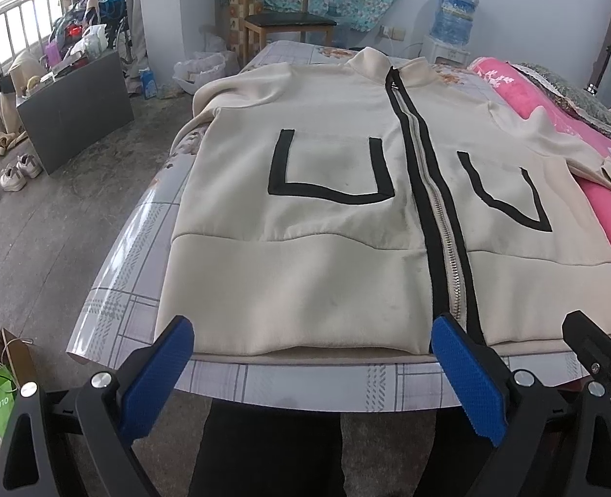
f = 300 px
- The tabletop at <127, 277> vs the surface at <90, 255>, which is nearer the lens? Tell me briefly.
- The tabletop at <127, 277> is closest.
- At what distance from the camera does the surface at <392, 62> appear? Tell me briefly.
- About 23.1 inches from the camera.
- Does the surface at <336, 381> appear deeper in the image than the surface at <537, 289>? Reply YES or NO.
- NO
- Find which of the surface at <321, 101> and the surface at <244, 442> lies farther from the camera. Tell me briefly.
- The surface at <321, 101> sits farther back.
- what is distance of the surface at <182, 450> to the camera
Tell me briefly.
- Its depth is about 19.9 inches.
